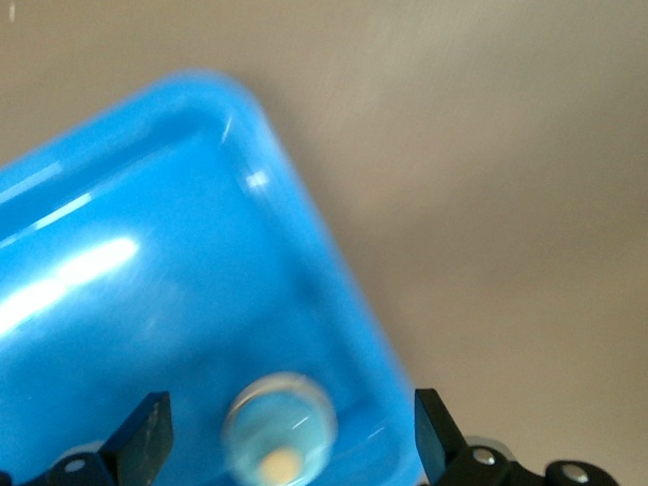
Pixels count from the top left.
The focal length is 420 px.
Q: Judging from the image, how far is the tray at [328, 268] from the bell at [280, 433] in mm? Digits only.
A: 96
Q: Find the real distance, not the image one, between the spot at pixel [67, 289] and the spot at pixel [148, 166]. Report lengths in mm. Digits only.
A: 85
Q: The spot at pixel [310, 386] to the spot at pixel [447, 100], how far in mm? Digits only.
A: 189
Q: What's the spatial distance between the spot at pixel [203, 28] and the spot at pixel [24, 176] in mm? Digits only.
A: 119
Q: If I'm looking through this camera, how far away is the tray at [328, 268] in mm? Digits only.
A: 215
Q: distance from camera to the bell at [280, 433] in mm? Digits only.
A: 225
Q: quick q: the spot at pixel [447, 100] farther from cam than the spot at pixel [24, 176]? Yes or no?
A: yes
